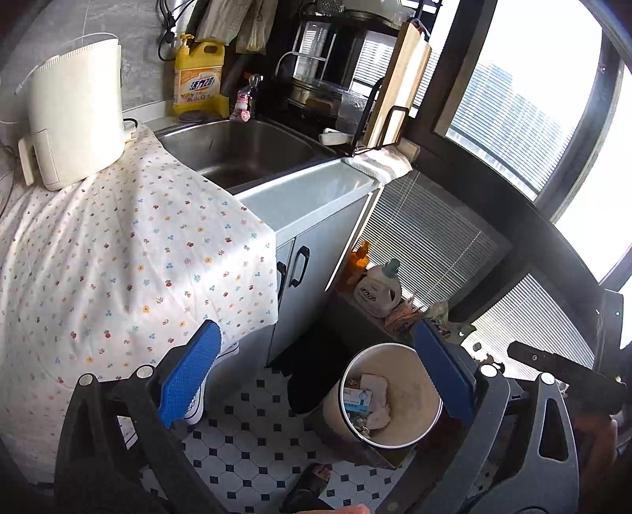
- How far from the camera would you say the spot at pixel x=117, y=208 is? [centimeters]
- Approx. 26.2 centimeters.
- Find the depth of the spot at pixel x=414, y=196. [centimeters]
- Approx. 70.3 centimeters.
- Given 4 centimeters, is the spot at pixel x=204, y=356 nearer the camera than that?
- No.
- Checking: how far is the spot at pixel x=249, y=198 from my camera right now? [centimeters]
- Approx. 34.3 centimeters.
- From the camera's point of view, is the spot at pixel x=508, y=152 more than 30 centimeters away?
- Yes.
